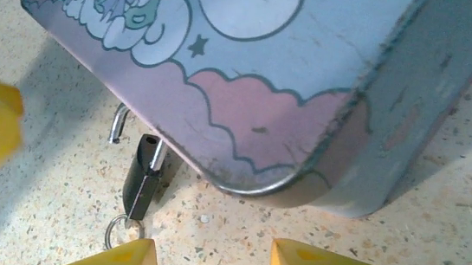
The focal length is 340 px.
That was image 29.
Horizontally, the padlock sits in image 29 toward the left.
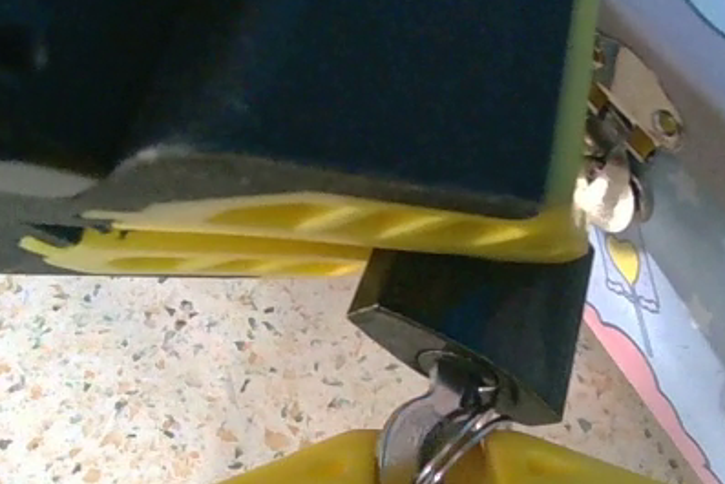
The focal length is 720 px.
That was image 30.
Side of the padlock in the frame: right.
